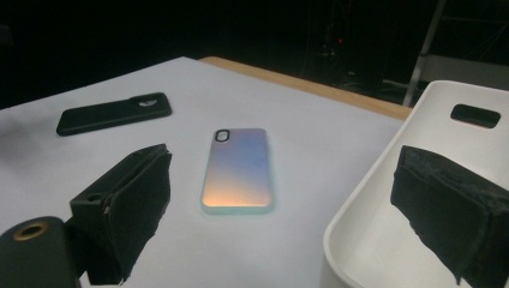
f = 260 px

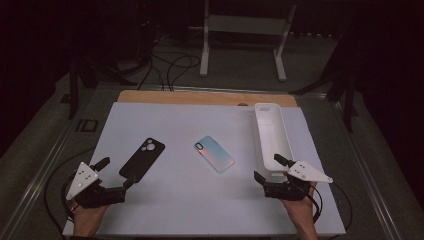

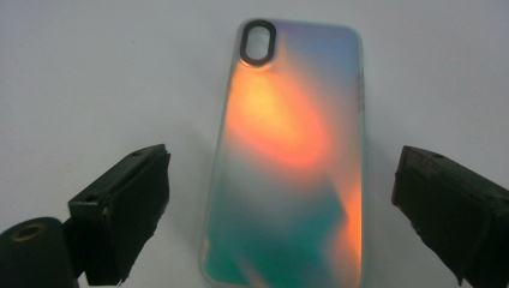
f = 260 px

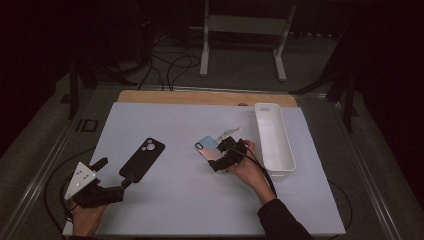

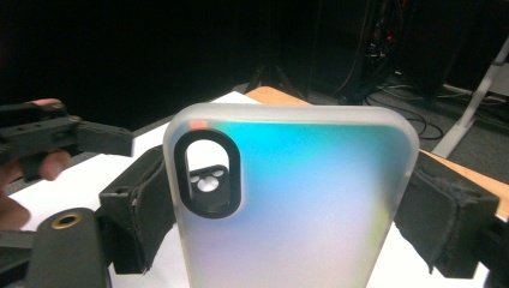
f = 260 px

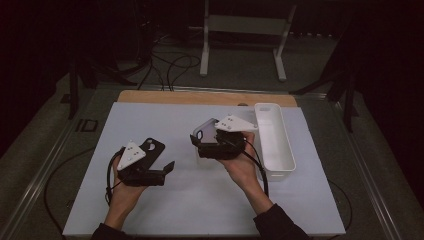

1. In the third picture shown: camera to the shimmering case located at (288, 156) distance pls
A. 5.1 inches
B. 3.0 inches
A
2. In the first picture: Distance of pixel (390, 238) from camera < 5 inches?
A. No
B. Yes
A
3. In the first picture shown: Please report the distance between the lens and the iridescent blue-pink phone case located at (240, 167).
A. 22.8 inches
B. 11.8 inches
B
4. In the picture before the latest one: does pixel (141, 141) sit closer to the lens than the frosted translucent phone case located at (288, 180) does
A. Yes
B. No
B
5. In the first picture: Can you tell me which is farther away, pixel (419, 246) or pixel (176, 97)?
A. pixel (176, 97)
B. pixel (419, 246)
A
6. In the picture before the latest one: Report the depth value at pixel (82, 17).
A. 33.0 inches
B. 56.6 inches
A
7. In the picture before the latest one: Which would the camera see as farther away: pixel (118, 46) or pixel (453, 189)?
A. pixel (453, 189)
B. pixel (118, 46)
B
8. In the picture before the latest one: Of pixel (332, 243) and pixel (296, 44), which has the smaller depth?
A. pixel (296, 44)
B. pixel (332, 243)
B
